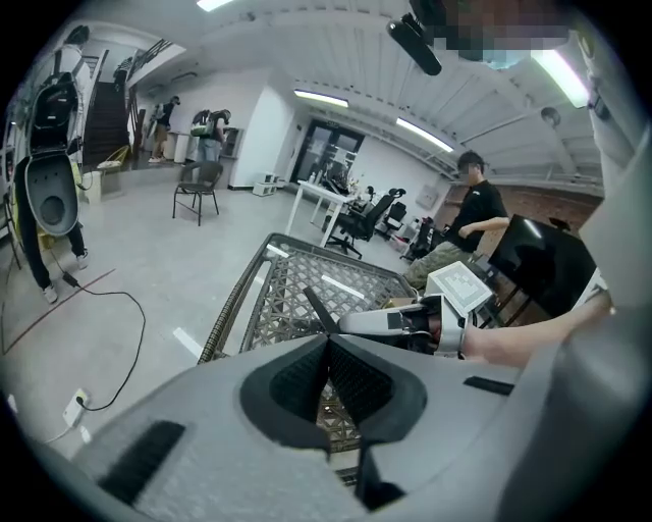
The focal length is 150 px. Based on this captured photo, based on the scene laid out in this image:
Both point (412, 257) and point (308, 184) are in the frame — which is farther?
point (412, 257)

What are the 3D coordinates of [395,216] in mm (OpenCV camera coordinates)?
(2110, -1308, 4298)

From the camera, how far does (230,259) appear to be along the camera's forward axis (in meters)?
1.256

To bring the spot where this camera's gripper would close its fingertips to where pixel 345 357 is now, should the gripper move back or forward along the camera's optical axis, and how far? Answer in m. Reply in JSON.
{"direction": "back", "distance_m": 0.031}

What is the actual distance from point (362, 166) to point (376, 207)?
2963 mm

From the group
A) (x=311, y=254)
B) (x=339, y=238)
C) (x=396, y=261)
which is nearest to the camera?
(x=311, y=254)

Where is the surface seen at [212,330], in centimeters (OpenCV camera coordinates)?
(-17.4, 10.9, 19.3)

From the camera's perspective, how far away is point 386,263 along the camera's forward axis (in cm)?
275.8

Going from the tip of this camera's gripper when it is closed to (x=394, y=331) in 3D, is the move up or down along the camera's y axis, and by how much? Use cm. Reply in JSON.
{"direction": "down", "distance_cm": 2.9}

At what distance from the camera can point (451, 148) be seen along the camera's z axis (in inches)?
78.38

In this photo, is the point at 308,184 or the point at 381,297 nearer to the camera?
the point at 381,297

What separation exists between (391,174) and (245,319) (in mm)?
5008

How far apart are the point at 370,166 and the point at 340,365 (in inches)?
198.28

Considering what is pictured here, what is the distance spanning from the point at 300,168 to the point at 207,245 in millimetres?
4496

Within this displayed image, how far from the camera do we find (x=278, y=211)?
109.33 inches

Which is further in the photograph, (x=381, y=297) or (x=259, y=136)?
(x=259, y=136)

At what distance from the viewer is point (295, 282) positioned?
1.283 ft

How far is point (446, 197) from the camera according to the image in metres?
3.757

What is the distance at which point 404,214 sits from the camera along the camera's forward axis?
4.225 m

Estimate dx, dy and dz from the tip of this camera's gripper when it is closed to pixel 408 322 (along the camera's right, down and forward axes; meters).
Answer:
(0.089, 0.021, 0.051)

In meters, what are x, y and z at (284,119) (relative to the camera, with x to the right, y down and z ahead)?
(-1.030, -3.551, 3.019)

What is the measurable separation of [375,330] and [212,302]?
1.079 meters

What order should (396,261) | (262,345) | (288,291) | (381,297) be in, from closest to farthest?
(262,345) < (288,291) < (381,297) < (396,261)

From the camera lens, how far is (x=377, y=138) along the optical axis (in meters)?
3.697

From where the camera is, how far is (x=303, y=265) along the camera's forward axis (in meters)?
0.473

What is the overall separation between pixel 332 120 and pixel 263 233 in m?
4.187

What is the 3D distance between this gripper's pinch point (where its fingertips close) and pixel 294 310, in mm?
225
